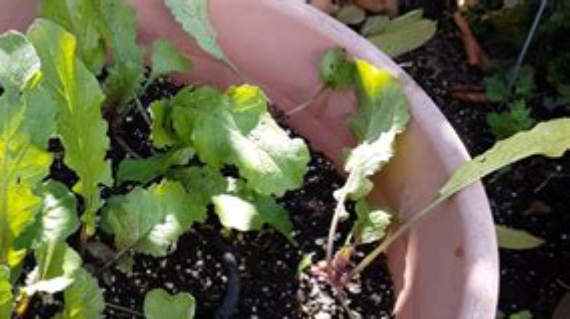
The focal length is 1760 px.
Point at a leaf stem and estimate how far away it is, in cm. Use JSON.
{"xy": [394, 237], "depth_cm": 98.0}
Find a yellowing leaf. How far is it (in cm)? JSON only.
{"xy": [5, 143], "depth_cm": 87.8}
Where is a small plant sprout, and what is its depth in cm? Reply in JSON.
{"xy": [169, 313], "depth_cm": 93.8}
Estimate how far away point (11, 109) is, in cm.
87.2
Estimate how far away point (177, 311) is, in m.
0.94
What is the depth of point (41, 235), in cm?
92.5
